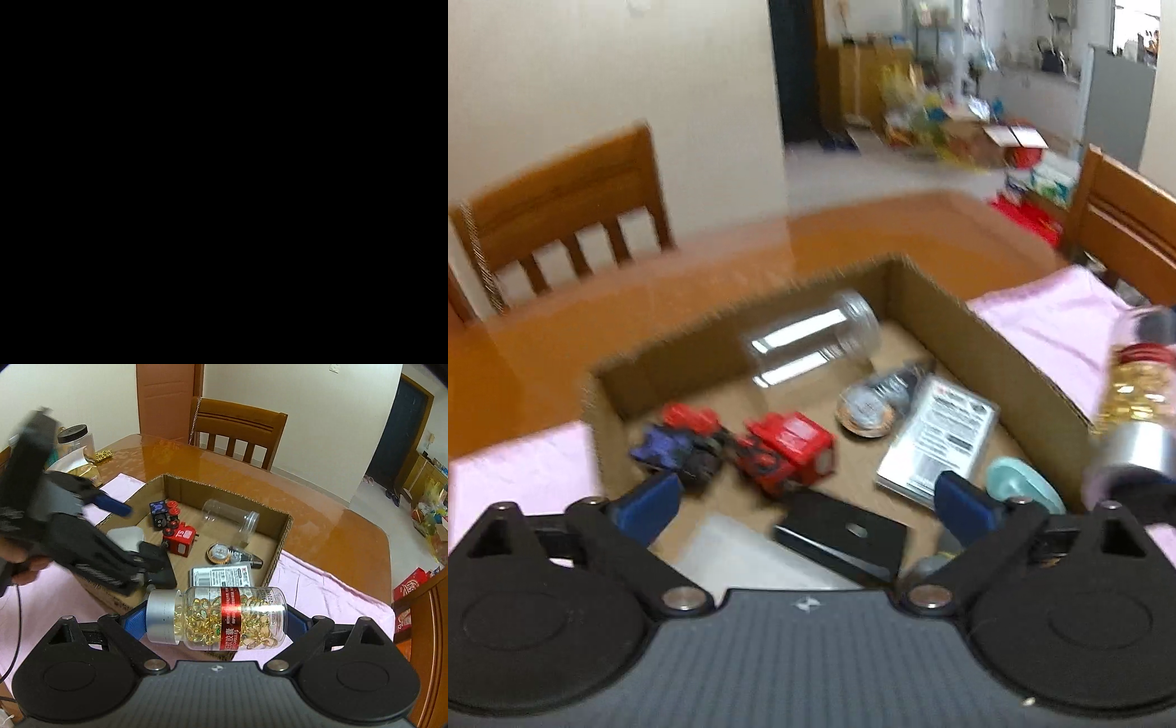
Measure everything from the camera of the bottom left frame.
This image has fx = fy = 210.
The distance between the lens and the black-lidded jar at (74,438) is 0.39 m.
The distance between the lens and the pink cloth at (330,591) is 0.31 m.
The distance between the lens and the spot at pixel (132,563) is 0.16 m.
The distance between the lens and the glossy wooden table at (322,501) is 0.48 m.
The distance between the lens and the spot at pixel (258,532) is 0.37 m.
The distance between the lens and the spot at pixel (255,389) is 1.45 m.
